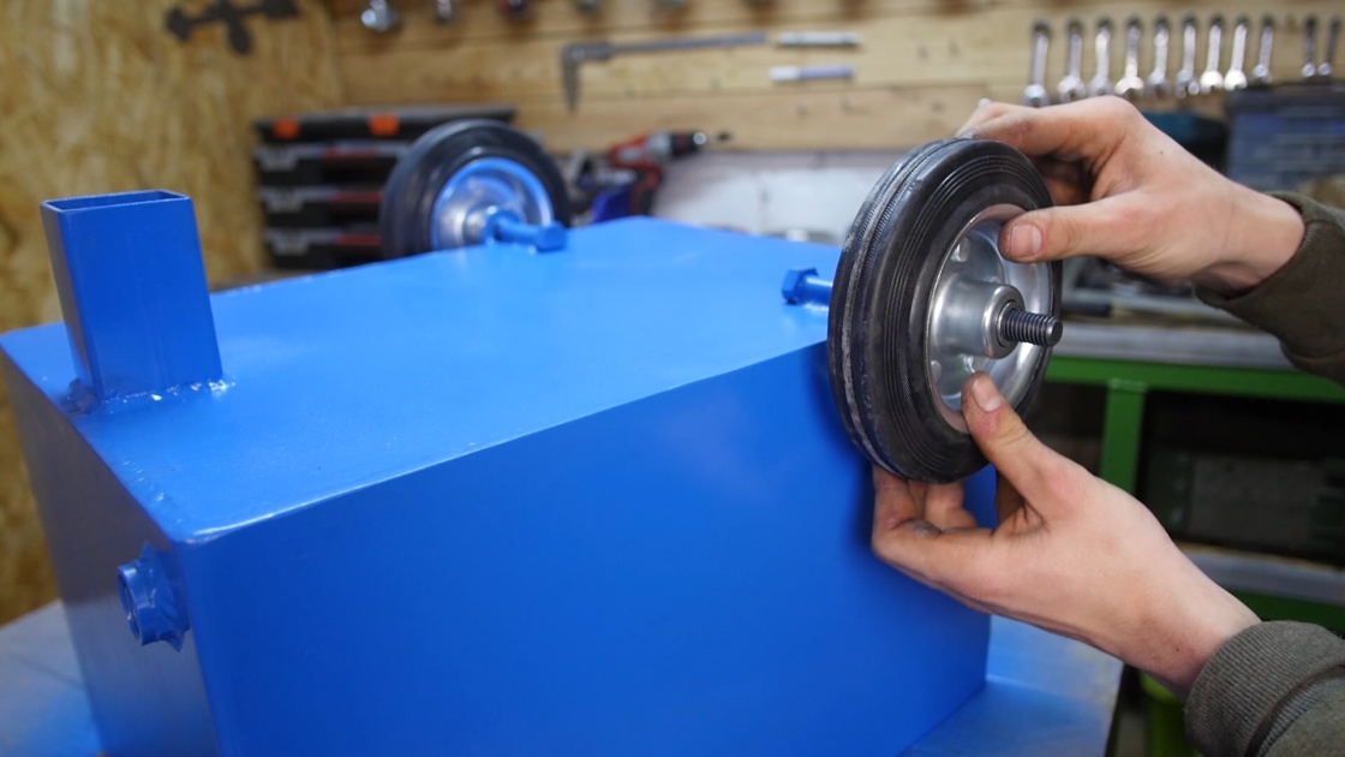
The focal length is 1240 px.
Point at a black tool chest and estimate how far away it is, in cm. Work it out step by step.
Pixel: (336, 178)
Edges: (264, 234), (506, 105)
Size in the image = sqrt((506 - 264)**2 + (234 - 105)**2) = 274 px
True size ~ 39.7 cm
Depth = focal length * true size / size in the image = 1240 * 39.7 / 274 = 179.7 cm
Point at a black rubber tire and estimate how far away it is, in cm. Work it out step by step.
Pixel: (903, 300)
Edges: (882, 465), (951, 139)
Size in the image = sqrt((951 - 882)**2 + (465 - 139)**2) = 333 px
True size ~ 17.4 cm
Depth = focal length * true size / size in the image = 1240 * 17.4 / 333 = 64.8 cm
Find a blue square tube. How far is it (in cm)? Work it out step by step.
Pixel: (133, 292)
Edges: (101, 196), (166, 389)
Size in the image = sqrt((166 - 101)**2 + (389 - 196)**2) = 204 px
True size ~ 10.5 cm
Depth = focal length * true size / size in the image = 1240 * 10.5 / 204 = 63.8 cm
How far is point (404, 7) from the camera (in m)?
1.952
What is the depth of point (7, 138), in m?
1.513
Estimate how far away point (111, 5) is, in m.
1.639
